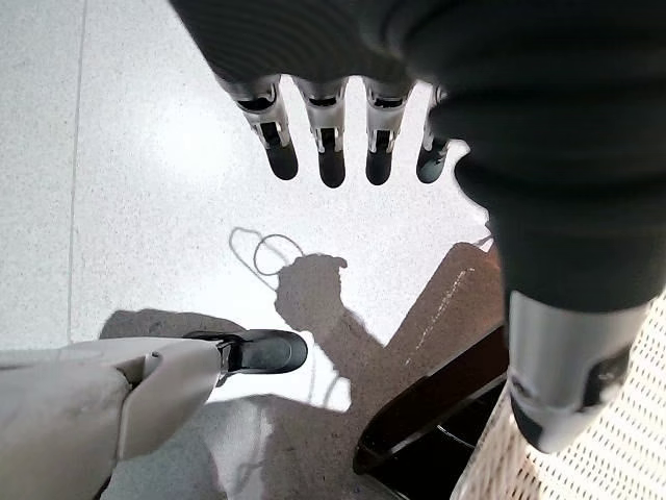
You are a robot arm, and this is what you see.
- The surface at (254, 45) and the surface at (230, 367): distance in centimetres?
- About 44.5 centimetres apart.
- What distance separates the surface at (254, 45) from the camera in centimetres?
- Somewhere near 7.6 centimetres.
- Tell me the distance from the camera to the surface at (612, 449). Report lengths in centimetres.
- 28.0 centimetres or so.
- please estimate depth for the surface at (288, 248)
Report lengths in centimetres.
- Close to 55.6 centimetres.
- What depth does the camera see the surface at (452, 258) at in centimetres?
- That's 61.4 centimetres.
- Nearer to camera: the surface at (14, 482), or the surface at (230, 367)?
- The closer one is the surface at (14, 482).
